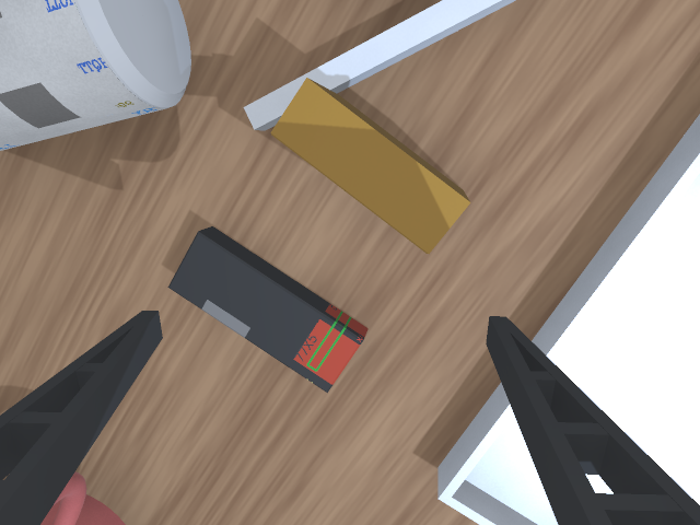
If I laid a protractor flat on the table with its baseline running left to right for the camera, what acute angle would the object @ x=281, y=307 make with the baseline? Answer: 32 degrees
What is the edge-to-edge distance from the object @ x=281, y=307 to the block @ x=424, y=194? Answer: 2.0 inches
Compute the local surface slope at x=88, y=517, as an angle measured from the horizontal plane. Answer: 84 degrees
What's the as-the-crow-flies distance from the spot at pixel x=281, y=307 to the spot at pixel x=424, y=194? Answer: 3.3 inches
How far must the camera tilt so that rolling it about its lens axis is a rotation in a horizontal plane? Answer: 15 degrees
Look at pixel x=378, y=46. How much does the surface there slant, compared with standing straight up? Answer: 90 degrees
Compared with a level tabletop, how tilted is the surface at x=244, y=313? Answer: 0 degrees
